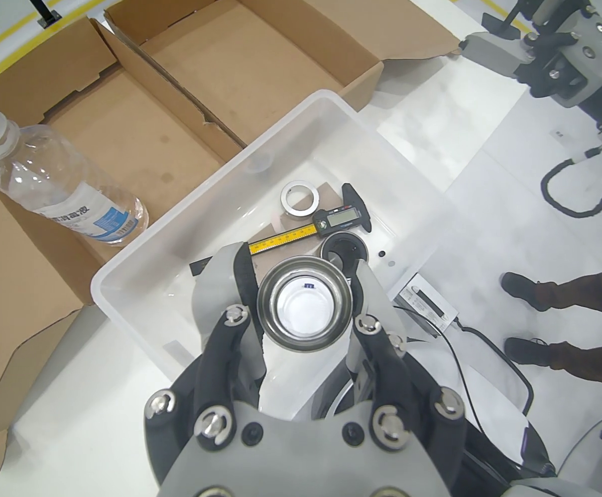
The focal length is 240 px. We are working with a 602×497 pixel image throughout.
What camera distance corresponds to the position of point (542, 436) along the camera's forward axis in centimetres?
88.7

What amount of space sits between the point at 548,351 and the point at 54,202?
1478mm

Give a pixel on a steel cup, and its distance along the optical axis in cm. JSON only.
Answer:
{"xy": [304, 269], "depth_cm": 11.5}

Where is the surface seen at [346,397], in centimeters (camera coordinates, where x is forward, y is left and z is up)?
(27.6, -5.4, -17.9)

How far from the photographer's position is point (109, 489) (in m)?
0.228

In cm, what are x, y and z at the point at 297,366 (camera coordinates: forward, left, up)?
(27.7, 0.4, -14.0)

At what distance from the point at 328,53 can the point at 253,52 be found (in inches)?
4.63

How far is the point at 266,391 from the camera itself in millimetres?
267

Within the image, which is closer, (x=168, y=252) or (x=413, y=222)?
(x=168, y=252)

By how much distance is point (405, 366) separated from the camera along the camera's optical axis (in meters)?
0.076

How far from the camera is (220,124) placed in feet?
0.894

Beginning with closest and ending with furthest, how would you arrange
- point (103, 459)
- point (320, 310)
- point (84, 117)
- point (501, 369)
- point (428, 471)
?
point (428, 471) < point (320, 310) < point (103, 459) < point (84, 117) < point (501, 369)

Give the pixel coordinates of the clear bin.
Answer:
[212, 186]

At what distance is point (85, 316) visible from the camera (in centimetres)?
27.1

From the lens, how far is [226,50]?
1.233ft

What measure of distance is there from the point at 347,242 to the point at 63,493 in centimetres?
43.3

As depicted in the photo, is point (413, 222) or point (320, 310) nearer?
point (320, 310)

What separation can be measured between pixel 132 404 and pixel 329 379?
9.07 inches

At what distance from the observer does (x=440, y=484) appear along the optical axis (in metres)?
0.046
